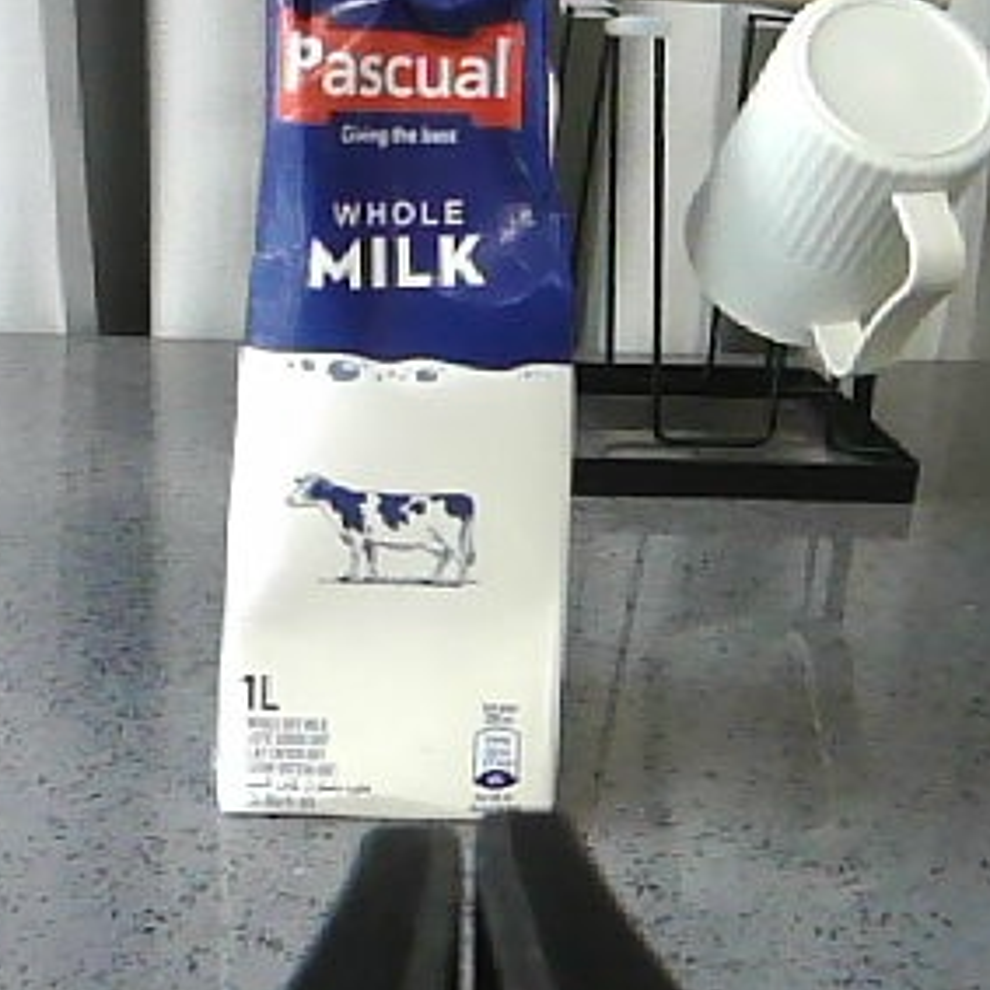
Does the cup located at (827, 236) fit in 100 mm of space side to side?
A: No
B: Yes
B: Yes

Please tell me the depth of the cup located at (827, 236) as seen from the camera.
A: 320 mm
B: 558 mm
B: 558 mm

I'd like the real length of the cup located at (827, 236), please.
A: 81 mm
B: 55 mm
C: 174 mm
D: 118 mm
D: 118 mm

